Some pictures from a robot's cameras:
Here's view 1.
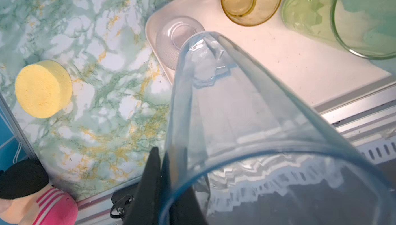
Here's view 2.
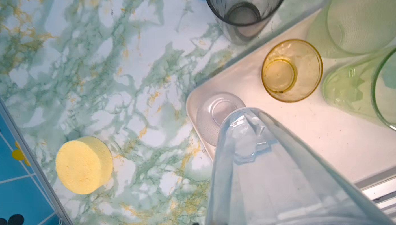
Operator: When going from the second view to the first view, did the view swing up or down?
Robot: down
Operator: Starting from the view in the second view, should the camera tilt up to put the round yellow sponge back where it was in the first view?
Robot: no
